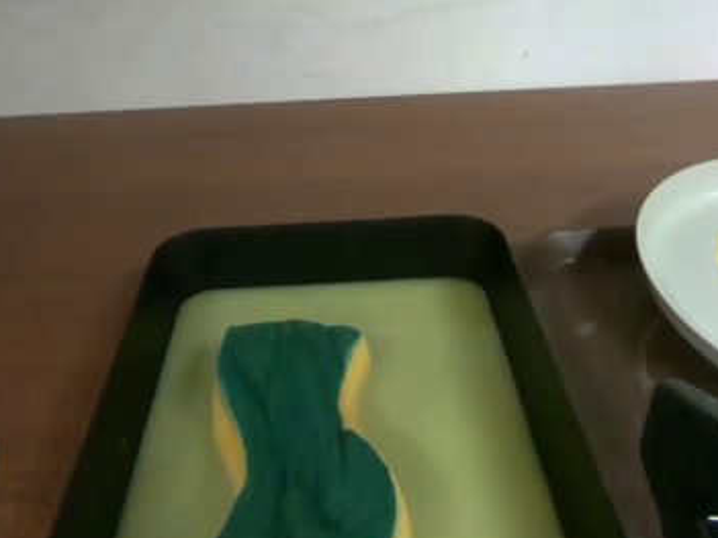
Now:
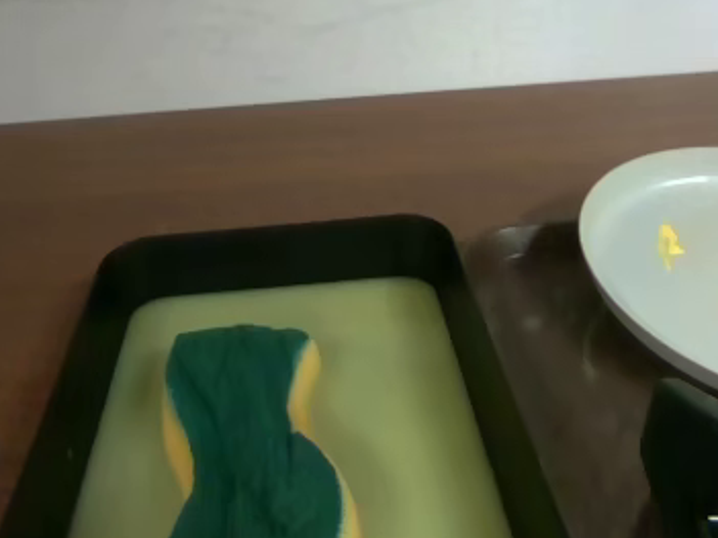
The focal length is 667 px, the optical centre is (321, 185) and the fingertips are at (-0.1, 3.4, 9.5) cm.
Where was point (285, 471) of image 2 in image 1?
[338, 467]
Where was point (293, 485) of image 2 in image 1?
[346, 482]
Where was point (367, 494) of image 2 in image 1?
[418, 493]
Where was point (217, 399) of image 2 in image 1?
[269, 393]
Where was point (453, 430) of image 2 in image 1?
[504, 434]
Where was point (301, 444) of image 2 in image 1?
[353, 441]
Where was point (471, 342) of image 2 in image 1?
[524, 345]
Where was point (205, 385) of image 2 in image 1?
[256, 379]
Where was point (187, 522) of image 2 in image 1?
[240, 515]
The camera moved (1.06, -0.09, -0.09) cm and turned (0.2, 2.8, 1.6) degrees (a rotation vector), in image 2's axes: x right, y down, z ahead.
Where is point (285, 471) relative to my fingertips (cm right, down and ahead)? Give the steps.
In image 1: (338, 467)
Lens distortion: small
With the camera's turn undone = (338, 467) rotated by (-0.2, -2.8, -1.6) degrees = (313, 470)
Shift in x = 313 − 285 = 28 px
Pixels from centre = 313 − 321 = -8 px
Depth = (focal length × move right − pixels from centre × move ahead) ÷ shift = (667 × 1.06 − (-8) × (-0.09)) ÷ 28 = (707.02 − 0.72) ÷ 28 = 706.3 ÷ 28 = 25.2 cm
Right of the camera = (x − centre x) × depth ÷ focal length = (285 − 321) × 25.2 ÷ 667 = -1.4 cm
Down from the camera = (y − centre y) × depth ÷ focal length = (471 − 185) × 25.2 ÷ 667 = 10.8 cm
Offset = (right, down, depth) − fingertips = (-1.4, 10.8, 25.2) − (-0.1, 3.4, 9.5) = (-1.3, 7.4, 15.7) cm
Between the fingers? no
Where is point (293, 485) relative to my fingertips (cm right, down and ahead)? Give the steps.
In image 1: (346, 482)
Lens distortion: small
With the camera's turn undone = (346, 482) rotated by (-0.2, -2.8, -1.6) degrees = (322, 484)
Shift in x = 322 − 293 = 29 px
Pixels from centre = 322 − 321 = 1 px
Depth = (focal length × move right − pixels from centre × move ahead) ÷ shift = (667 × 1.06 − 1 × (-0.09)) ÷ 29 = (707.02 − (-0.09)) ÷ 29 = 707.11 ÷ 29 = 24.4 cm
Right of the camera = (x − centre x) × depth ÷ focal length = (293 − 321) × 24.4 ÷ 667 = -1.0 cm
Down from the camera = (y − centre y) × depth ÷ focal length = (485 − 185) × 24.4 ÷ 667 = 11.0 cm
Offset = (right, down, depth) − fingertips = (-1.0, 11.0, 24.4) − (-0.1, 3.4, 9.5) = (-0.9, 7.6, 14.9) cm
Between the fingers? no
